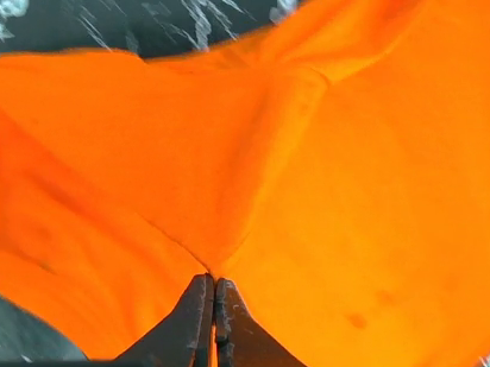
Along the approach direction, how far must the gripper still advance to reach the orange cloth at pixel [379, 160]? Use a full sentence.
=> To be level with the orange cloth, the gripper must still advance 20.3 cm.
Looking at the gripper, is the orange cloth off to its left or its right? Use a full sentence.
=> With respect to the fingers, the orange cloth is located on the right.
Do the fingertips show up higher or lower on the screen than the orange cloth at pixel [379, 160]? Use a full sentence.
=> The fingertips are lower in the image.
